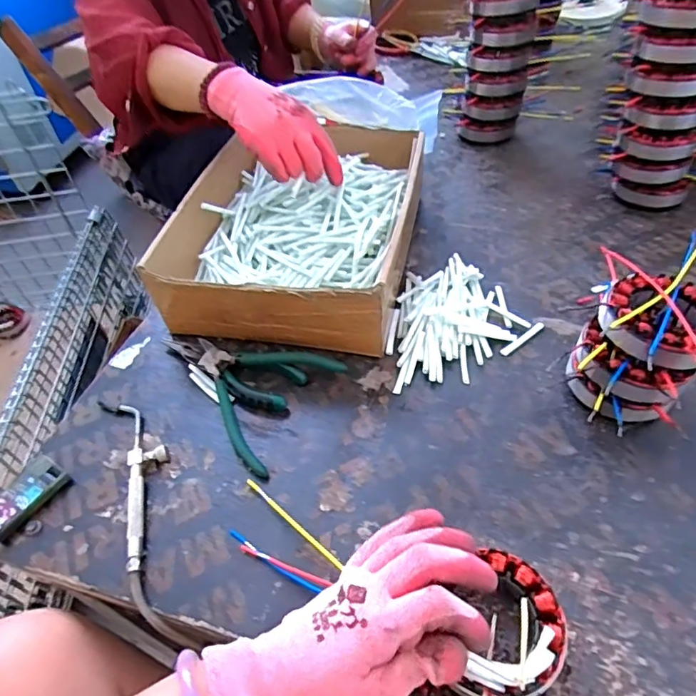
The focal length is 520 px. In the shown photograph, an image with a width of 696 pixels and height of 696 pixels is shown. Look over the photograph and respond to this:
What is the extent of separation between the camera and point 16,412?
76.9 cm

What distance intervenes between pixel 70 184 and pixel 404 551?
1139 mm

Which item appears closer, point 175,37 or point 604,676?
point 604,676

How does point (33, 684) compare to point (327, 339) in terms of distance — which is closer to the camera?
point (33, 684)

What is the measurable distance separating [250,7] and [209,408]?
2.609ft

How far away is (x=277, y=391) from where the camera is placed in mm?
489

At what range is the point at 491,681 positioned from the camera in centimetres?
29.7

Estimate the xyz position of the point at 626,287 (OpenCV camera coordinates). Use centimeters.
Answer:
(22.2, -4.8, 41.3)

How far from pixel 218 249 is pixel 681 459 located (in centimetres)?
48.7

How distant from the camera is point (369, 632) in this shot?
0.922 feet

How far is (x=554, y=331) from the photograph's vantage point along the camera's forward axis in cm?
51.9

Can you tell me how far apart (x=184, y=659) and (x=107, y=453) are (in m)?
0.223

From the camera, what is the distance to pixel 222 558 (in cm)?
39.1

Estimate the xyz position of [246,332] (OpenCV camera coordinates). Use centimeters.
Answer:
(-10.0, -1.5, 50.9)

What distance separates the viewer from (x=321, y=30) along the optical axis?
92.5 cm

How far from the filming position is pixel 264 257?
57.6cm

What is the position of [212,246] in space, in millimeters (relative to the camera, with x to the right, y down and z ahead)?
(-154, -116, 589)

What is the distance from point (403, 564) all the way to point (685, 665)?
19.2 cm

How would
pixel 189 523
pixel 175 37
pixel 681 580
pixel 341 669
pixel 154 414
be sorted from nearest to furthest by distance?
pixel 341 669, pixel 681 580, pixel 189 523, pixel 154 414, pixel 175 37

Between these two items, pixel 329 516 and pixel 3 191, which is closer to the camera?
pixel 329 516

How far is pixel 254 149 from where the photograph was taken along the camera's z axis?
0.553 metres

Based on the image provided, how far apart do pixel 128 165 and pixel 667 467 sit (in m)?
1.090

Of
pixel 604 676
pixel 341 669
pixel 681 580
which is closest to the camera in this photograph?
pixel 341 669
